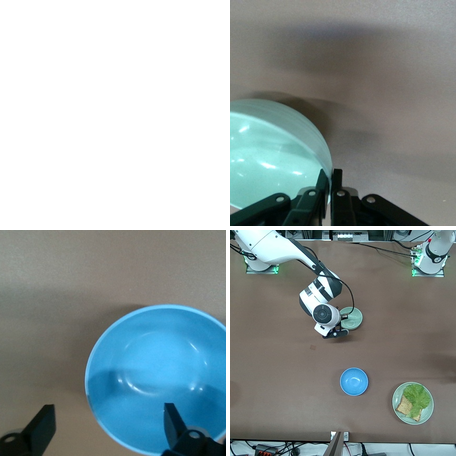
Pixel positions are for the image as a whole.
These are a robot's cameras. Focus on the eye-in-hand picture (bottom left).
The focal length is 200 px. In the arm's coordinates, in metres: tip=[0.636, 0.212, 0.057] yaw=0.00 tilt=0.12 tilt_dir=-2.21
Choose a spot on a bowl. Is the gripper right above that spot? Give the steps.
Bowl: at (173, 367)
Going straight down, the gripper lands at: (115, 387)
Offset right in the picture ≈ 0.060 m
Offset up in the picture ≈ 0.016 m
Picture right, in the arm's axes = (cos(yaw), sin(yaw)) = (cos(0.00), sin(0.00)) = (1.000, 0.000)
Picture up, in the arm's axes = (-sin(yaw), cos(yaw)) = (0.000, 1.000)
Move = offset right × picture right + offset up × picture up = 0.060 × (1.000, 0.000) + 0.016 × (0.000, 1.000) = (0.060, 0.016) m
Target = tip + move = (0.636, 0.212) + (0.060, 0.016) = (0.696, 0.228) m
Length of the move = √(0.060² + 0.016²) = 0.062 m
Lined up (within 0.02 m)? 0.062 ≥ 0.02, so no
